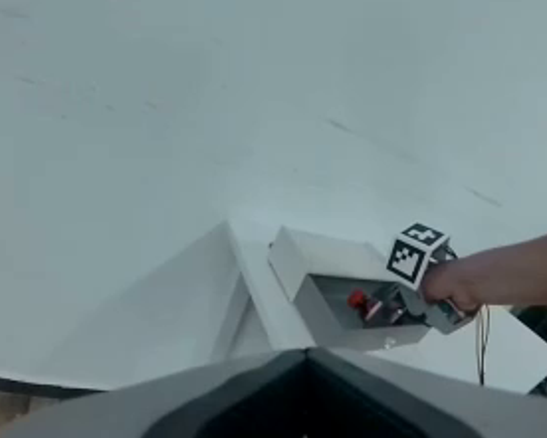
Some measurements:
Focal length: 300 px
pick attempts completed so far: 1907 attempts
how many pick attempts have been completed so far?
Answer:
1907 attempts have been completed so far.
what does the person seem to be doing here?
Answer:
they seem to be using a hand-held device to reach into an open container and handle something there.
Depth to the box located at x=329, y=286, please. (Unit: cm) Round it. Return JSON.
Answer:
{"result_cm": 53}
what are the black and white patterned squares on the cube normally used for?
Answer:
they're markers that a camera can use to track position and orientation.
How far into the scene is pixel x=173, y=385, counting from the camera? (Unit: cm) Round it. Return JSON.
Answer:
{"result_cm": 8}
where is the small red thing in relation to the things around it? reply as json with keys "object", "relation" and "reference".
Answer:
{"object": "small red thing", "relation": "in", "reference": "open grey and white container"}
